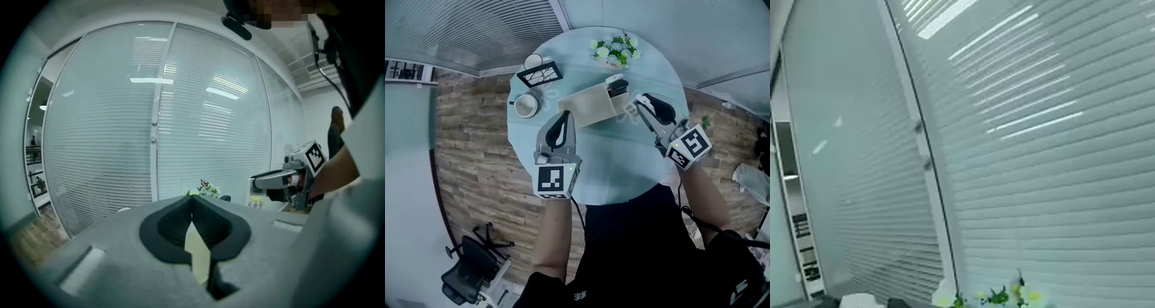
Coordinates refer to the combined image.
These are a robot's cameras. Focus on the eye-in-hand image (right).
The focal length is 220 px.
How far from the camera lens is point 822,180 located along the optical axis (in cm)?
96.7

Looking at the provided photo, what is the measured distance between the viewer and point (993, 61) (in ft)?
1.562

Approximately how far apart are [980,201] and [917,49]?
0.409m

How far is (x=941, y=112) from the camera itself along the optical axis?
1.815 feet

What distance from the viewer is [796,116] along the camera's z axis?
1.159 m

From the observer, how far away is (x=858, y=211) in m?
0.783

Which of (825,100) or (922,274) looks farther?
(825,100)

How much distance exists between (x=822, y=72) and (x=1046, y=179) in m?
1.004

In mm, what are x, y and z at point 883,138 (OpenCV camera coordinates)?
(-237, -51, 671)

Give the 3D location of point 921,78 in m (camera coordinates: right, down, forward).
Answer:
(-0.098, -0.197, 0.578)

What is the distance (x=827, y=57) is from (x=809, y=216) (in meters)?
0.970

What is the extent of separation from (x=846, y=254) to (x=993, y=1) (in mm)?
1066

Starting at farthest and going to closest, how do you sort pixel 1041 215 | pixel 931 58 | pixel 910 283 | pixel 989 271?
pixel 910 283 → pixel 931 58 → pixel 989 271 → pixel 1041 215

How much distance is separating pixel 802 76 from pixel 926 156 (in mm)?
1062

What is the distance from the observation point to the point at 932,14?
541mm

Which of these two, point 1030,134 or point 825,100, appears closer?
point 1030,134

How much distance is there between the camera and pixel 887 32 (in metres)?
0.617

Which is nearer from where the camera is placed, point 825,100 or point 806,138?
point 825,100

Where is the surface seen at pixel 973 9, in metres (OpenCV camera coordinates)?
(0.042, -0.313, 0.486)

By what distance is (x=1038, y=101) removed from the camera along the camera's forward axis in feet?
1.435

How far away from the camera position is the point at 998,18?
460 millimetres

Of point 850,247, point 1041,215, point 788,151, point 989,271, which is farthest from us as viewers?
point 788,151

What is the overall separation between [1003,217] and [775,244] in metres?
2.181
